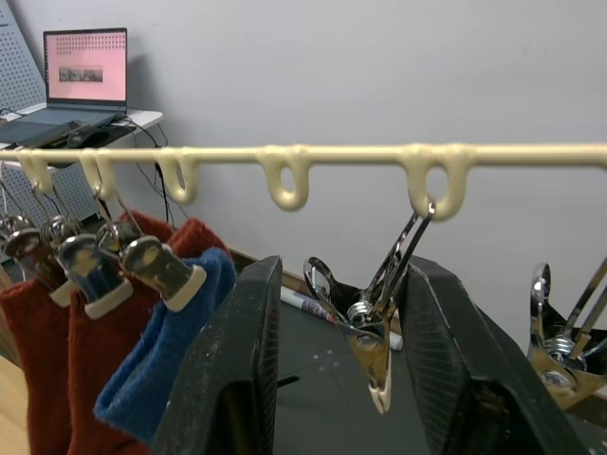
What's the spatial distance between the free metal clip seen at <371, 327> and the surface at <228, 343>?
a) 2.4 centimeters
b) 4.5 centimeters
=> b)
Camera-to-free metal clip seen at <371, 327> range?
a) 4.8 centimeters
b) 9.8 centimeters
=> b)
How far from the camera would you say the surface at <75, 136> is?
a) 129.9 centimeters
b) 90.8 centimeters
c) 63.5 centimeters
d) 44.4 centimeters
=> b)
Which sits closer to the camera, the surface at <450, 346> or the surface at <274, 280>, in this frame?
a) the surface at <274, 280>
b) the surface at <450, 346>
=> b)
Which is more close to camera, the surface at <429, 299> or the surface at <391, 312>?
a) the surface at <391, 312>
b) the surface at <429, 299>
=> b)
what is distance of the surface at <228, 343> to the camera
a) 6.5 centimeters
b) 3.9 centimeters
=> a)
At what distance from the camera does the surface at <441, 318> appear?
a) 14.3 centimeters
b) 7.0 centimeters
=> b)
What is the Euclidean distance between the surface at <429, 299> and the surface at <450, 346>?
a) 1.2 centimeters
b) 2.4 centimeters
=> a)
